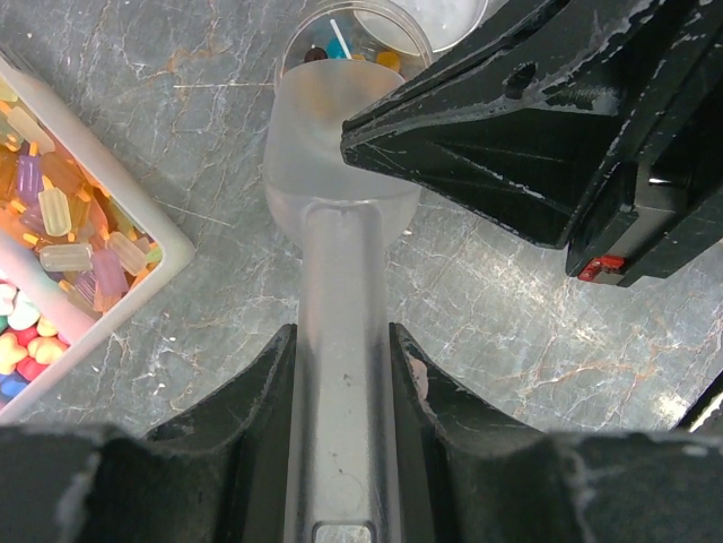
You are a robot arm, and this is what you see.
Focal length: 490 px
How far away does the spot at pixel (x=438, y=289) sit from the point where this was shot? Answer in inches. 12.4 inches or so.
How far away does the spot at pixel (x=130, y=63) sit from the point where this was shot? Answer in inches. 11.6 inches or so.
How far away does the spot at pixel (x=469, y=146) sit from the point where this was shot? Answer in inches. 5.7 inches or so.
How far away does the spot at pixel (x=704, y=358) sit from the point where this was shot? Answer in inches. 12.9 inches or so.
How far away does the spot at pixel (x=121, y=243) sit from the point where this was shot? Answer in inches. 10.9 inches or so.
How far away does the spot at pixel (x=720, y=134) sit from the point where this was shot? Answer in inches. 3.9 inches or so.
